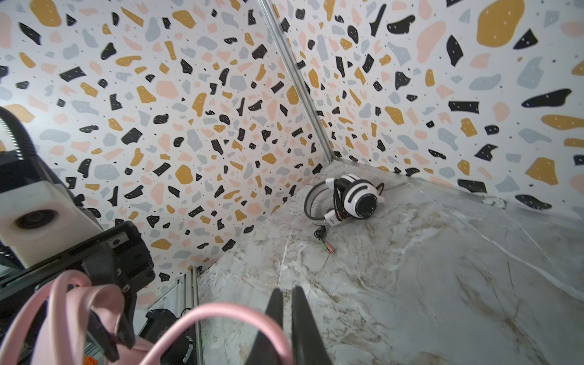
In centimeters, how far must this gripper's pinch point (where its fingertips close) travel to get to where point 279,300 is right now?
1.1

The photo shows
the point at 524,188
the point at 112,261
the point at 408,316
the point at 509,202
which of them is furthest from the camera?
the point at 509,202

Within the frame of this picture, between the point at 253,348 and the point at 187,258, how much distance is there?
2.836 ft

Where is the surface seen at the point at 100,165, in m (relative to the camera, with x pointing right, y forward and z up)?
(-0.574, 0.628, 0.046)

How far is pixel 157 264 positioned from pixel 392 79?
943 millimetres

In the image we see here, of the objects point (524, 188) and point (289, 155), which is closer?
point (524, 188)

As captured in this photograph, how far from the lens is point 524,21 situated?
0.953ft

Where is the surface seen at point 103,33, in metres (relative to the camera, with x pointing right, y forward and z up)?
(-0.513, 0.569, 0.385)

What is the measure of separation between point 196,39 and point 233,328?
80.2 cm

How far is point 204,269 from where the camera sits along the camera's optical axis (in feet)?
2.744

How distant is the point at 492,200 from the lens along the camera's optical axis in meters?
0.459

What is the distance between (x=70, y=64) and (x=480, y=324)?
41.33 inches

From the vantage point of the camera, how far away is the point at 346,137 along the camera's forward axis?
2.581ft

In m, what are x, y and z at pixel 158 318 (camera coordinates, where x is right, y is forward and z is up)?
(-0.300, 0.473, -0.298)

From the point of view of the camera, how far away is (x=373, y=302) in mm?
410

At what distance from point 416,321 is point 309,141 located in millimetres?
687

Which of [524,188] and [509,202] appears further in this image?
[509,202]

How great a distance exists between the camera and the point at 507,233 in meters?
0.388

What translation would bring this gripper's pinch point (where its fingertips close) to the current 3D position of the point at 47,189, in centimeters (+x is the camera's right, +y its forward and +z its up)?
(-16.5, 4.7, 4.5)

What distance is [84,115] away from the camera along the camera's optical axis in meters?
0.589

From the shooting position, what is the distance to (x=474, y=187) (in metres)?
0.490

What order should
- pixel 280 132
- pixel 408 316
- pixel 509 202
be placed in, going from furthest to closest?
pixel 280 132 → pixel 509 202 → pixel 408 316

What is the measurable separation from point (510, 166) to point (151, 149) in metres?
0.936

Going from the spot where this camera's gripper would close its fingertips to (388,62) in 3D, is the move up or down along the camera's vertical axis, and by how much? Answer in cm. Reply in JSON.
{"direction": "up", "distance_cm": 31.4}

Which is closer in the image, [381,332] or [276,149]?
[381,332]

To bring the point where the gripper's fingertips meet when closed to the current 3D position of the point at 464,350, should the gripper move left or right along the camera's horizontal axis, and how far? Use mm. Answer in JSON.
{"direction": "right", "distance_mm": 265}

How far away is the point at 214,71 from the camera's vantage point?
0.697m
